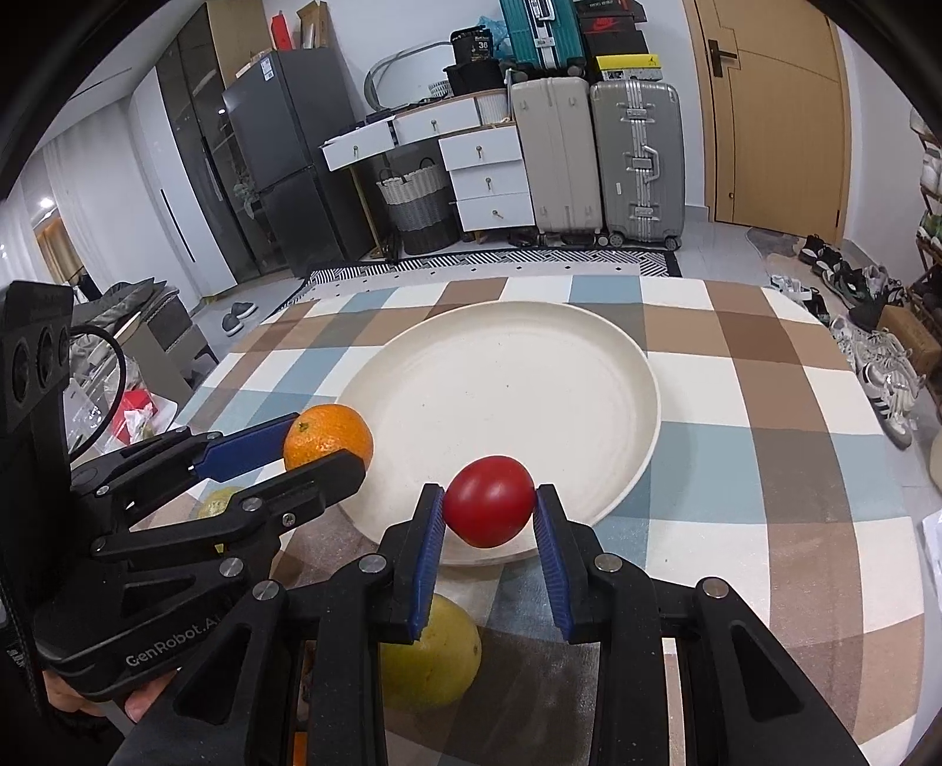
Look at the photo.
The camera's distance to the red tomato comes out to 10.8cm.
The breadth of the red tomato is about 3.1cm.
